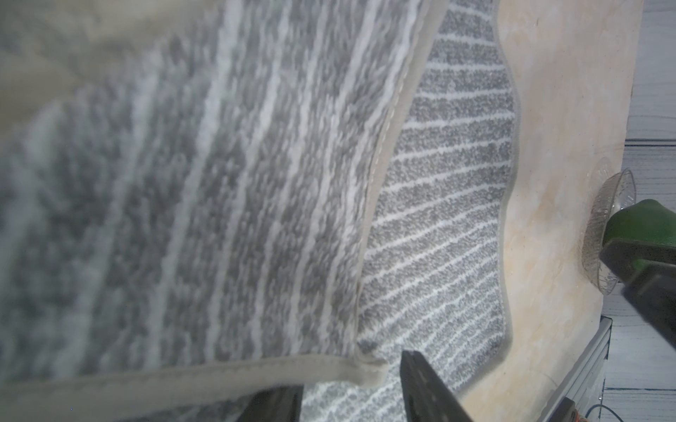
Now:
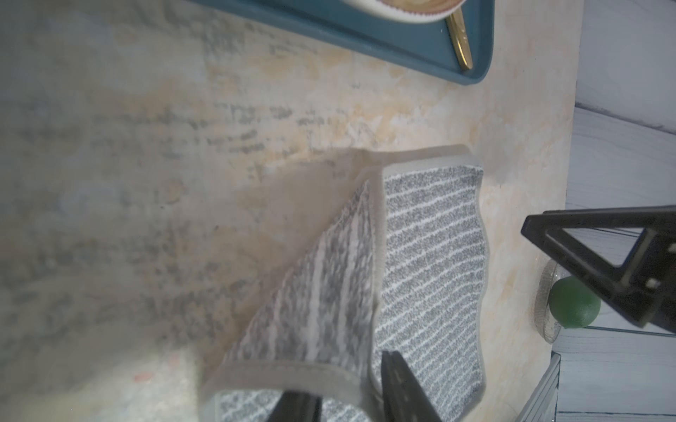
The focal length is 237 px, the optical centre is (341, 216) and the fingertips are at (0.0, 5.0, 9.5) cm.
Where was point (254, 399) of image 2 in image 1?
out of view
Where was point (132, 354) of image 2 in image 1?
out of view
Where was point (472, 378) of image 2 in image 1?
[490, 328]
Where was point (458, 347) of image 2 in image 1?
[467, 272]
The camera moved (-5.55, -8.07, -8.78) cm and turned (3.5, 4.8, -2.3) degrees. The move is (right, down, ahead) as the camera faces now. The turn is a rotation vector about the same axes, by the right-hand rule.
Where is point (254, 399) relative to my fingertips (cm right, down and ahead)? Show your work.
In image 1: out of view, so can't triangulate
Depth: about 11.2 cm
Right of the camera: about -4.2 cm
Down from the camera: about 8.1 cm
From the fingertips = (right, down, depth) - fingertips = (-4.2, 8.1, 11.2) - (0.0, 5.0, 9.5) = (-4.2, 3.1, 1.7) cm
Between the fingers? no
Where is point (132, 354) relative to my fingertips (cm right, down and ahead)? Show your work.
In image 1: out of view, so can't triangulate
Depth: about 9.1 cm
Right of the camera: about -8.1 cm
Down from the camera: about 5.0 cm
From the fingertips = (right, down, depth) - fingertips = (-8.1, 5.0, 9.1) - (0.0, 5.0, 9.5) = (-8.1, 0.0, -0.4) cm
Between the fingers? no
